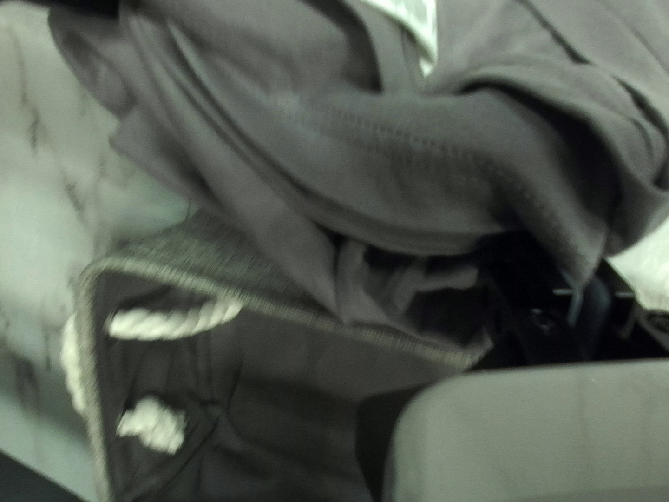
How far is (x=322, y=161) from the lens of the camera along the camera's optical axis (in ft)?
0.464

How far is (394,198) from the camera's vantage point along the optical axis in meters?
0.138

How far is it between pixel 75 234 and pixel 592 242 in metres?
0.374

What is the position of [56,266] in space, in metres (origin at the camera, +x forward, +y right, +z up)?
(0.407, -0.228, -0.013)

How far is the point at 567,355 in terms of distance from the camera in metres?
0.102

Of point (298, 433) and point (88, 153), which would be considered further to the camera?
point (298, 433)

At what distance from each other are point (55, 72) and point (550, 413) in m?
0.374

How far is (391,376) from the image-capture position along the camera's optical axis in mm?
345

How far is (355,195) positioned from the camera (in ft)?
0.465

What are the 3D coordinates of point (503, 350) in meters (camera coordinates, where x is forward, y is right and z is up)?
(0.108, 0.036, -0.021)

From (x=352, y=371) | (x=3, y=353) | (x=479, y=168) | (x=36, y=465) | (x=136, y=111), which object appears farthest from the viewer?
(x=36, y=465)

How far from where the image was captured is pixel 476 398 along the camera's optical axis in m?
0.072

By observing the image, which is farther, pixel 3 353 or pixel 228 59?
pixel 3 353

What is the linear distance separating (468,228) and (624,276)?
0.189 metres

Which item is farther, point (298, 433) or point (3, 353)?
point (3, 353)

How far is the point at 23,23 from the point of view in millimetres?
330

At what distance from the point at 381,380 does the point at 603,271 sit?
243 millimetres

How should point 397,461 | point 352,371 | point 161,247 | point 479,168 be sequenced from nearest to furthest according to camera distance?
1. point 397,461
2. point 479,168
3. point 161,247
4. point 352,371

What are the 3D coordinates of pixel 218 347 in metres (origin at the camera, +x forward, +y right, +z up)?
(0.378, -0.088, -0.073)

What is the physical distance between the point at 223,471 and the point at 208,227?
20.0 cm

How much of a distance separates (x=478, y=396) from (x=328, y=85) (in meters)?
0.096

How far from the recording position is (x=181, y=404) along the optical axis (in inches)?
13.90

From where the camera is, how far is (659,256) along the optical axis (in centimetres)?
26.7
